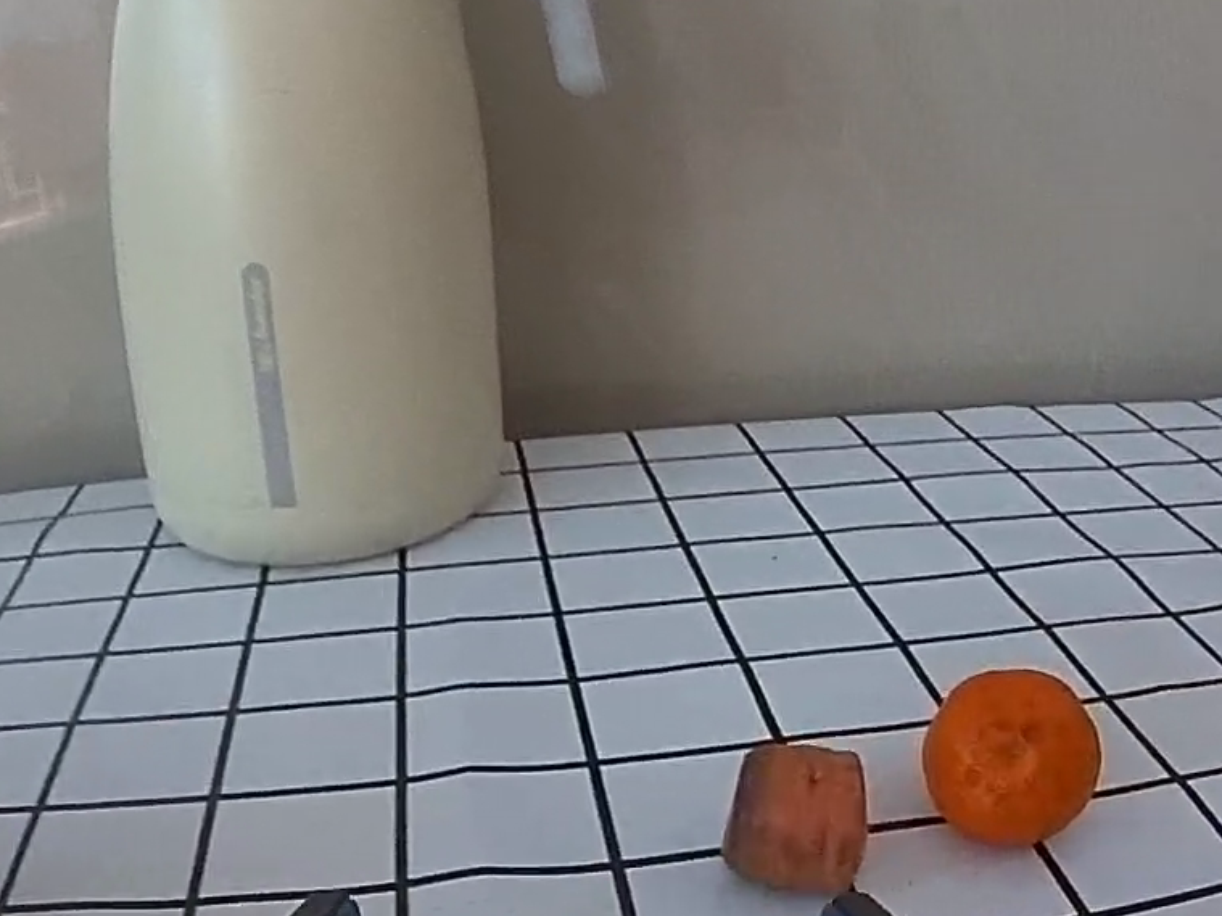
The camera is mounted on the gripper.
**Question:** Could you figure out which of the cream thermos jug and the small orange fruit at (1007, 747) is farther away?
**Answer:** cream thermos jug

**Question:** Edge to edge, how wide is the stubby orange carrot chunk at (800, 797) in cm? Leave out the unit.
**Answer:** 2.8

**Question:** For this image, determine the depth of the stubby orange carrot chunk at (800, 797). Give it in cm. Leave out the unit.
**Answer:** 23.6

